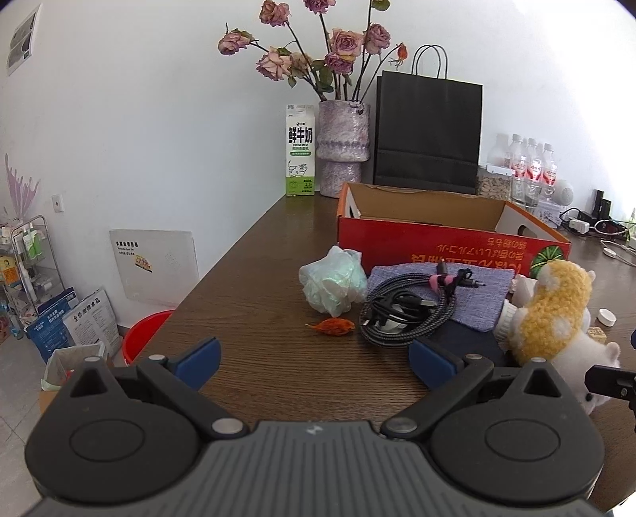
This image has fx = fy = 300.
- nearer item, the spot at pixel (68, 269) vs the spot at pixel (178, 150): spot at pixel (178, 150)
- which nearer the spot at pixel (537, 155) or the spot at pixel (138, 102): spot at pixel (537, 155)
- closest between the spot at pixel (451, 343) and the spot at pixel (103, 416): spot at pixel (103, 416)
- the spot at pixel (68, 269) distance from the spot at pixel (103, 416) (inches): 64.8
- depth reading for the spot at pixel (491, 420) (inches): 2.1
